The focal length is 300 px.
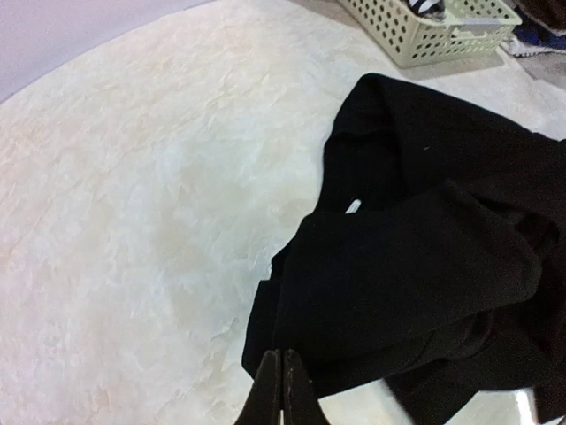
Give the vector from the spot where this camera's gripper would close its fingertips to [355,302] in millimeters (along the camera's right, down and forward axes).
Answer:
(38, -4, 54)

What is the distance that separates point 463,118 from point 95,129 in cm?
39.7

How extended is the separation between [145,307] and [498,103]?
0.47 m

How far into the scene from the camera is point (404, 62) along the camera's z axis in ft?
1.02

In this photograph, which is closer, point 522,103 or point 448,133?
point 448,133

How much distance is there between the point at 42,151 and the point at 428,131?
44.0 centimetres

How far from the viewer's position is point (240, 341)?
0.727 ft

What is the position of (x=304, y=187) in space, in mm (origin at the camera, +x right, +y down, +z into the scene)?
(21, -18, 268)

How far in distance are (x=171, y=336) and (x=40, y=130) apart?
32.6 cm

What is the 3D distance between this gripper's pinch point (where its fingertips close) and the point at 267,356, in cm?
1.0

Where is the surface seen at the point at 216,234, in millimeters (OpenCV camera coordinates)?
(-55, 22, 254)

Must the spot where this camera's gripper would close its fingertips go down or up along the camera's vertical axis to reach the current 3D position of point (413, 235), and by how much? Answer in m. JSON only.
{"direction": "up", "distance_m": 0.035}

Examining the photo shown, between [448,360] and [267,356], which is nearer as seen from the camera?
[267,356]

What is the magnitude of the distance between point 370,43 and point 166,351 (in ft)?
1.35

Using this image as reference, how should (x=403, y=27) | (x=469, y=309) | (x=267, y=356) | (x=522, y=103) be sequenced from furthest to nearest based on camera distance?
(x=522, y=103)
(x=403, y=27)
(x=469, y=309)
(x=267, y=356)

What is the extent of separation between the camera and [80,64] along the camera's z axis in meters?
0.35

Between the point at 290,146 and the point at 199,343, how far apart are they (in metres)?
0.19

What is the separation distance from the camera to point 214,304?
233mm

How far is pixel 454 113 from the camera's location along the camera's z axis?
24.9cm

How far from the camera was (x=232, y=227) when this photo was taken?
256mm

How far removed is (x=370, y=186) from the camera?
254 mm

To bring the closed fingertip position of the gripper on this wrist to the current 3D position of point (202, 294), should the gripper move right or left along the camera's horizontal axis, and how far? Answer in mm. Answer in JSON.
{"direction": "left", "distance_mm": 64}

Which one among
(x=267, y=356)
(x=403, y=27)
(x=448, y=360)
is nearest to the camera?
(x=267, y=356)

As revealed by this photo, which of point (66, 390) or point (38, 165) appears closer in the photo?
point (66, 390)

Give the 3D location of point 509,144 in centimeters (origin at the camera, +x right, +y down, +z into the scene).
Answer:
(20.5, -5.6, 21.2)

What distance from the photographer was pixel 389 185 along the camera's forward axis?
0.25 meters

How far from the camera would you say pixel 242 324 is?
0.743 ft
